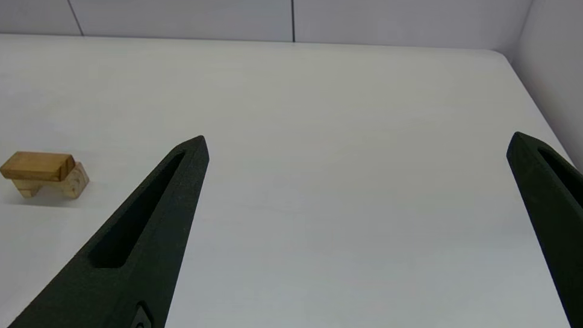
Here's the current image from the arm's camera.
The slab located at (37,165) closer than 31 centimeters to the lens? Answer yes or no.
no
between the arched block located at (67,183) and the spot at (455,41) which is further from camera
the spot at (455,41)
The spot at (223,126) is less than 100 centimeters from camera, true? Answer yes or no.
yes
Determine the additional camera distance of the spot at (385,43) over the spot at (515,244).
31.1 centimeters
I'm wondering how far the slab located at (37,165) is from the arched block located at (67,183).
3.2 centimeters
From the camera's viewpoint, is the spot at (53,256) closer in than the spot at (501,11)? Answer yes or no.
yes
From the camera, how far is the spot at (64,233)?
38.6 centimeters
